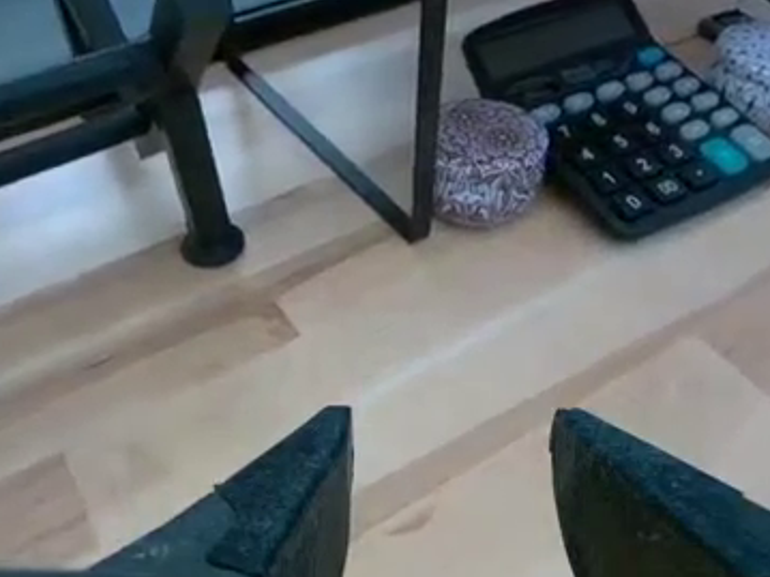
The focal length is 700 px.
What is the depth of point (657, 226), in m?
0.327
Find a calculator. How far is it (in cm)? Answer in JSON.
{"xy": [659, 151], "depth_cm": 34.7}
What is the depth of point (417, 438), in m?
0.266
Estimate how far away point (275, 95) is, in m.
0.420
